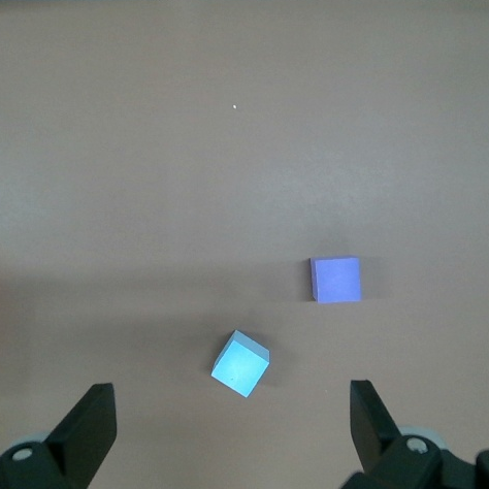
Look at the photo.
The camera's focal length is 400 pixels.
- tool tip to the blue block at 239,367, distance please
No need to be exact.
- Around 40 centimetres
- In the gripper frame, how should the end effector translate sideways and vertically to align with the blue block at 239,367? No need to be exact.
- 1 centimetre left, 16 centimetres down
